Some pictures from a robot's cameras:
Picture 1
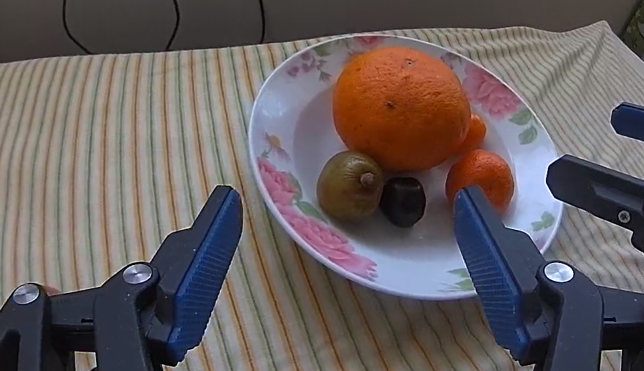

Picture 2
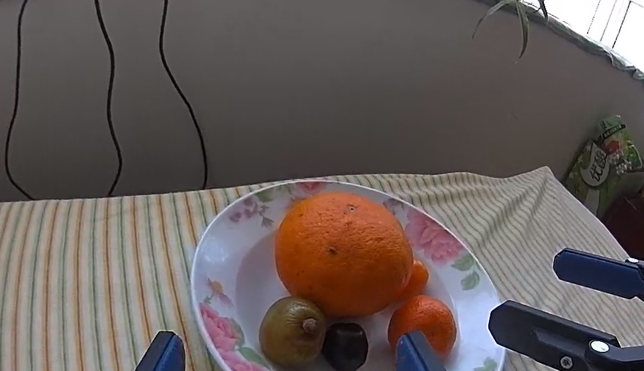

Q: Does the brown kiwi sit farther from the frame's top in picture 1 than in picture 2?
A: no
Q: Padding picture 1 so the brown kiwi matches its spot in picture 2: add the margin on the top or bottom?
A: top
